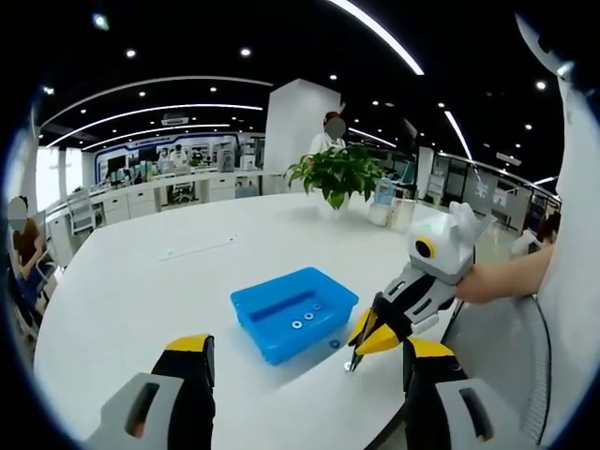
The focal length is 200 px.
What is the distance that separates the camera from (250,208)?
0.91 m

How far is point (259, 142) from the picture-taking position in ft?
15.95

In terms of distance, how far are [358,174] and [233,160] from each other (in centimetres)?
297.2

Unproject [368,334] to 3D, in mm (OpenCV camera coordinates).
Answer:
(64, 102, 197)

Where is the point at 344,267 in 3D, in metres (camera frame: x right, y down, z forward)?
(0.082, 0.063, 0.487)

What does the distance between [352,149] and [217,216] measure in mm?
644

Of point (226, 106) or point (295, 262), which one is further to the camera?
point (226, 106)

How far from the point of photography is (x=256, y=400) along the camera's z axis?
17.4 cm

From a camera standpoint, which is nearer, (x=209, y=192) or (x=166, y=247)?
(x=166, y=247)

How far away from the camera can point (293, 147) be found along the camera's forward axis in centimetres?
278.2

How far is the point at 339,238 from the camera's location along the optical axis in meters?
0.66

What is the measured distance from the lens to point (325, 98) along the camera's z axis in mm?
2689

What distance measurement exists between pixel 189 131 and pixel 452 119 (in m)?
6.37

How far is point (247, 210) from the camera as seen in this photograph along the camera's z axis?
88.2cm

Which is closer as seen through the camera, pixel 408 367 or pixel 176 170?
pixel 408 367

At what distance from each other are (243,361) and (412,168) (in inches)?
82.35

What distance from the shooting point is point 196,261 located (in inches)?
17.55
